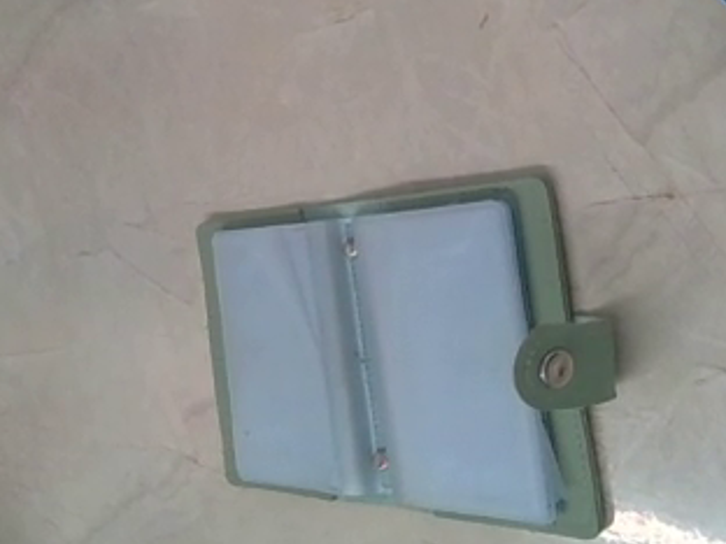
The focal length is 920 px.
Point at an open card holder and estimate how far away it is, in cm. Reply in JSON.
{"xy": [385, 356], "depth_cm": 29.6}
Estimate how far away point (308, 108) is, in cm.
33.2
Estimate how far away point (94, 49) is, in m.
0.424
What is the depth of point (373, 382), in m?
0.300
